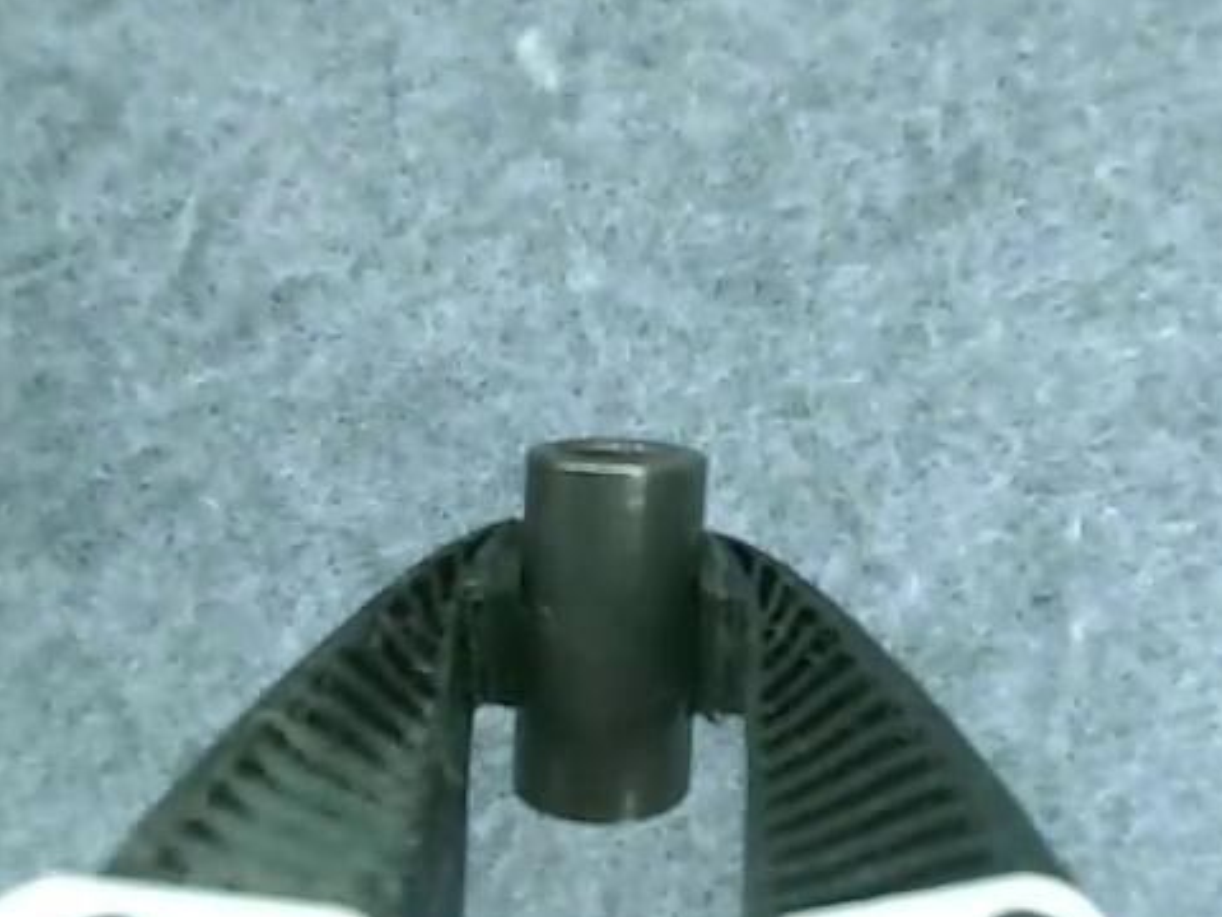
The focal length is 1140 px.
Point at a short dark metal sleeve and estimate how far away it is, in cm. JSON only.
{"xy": [614, 505], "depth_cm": 11.2}
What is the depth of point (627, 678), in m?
0.114
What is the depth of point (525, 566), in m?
0.117
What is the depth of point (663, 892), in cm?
15.6
